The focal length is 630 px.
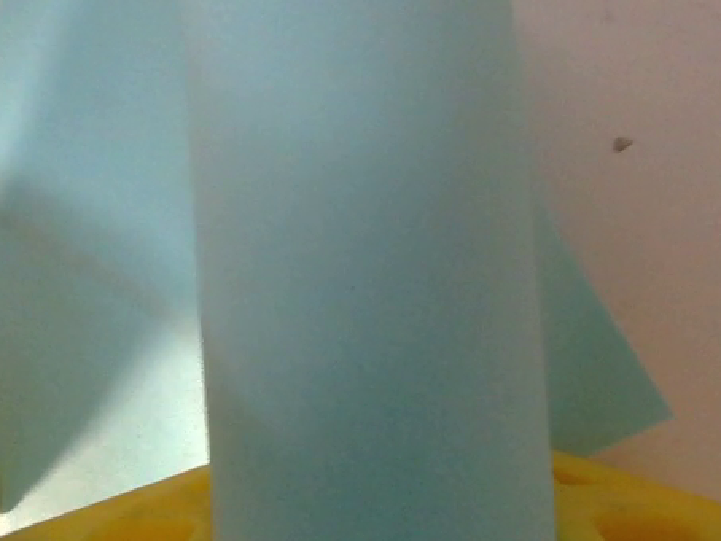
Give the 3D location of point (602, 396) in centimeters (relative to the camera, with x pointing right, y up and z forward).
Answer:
(3.5, -1.8, 9.0)

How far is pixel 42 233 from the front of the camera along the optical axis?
124mm

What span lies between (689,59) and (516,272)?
0.04 metres

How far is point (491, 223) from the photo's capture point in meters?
0.06

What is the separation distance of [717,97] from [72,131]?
0.11 metres

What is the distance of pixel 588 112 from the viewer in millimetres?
86

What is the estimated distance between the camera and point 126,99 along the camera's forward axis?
0.372 feet

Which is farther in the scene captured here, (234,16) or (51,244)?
(51,244)

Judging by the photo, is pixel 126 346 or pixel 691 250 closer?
pixel 691 250

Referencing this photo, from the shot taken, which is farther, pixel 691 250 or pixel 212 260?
pixel 691 250

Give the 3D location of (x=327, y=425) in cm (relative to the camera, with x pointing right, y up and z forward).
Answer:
(-0.3, -1.4, 5.8)

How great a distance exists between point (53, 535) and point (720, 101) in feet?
0.32

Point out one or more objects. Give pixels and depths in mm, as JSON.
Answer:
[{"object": "paper", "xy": [352, 210], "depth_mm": 57}]

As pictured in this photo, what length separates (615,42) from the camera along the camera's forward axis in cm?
8.4

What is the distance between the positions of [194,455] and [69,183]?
5.7cm

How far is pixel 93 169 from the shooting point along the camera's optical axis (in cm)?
11.8

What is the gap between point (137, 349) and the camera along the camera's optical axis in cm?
11.9

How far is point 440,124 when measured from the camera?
0.06m
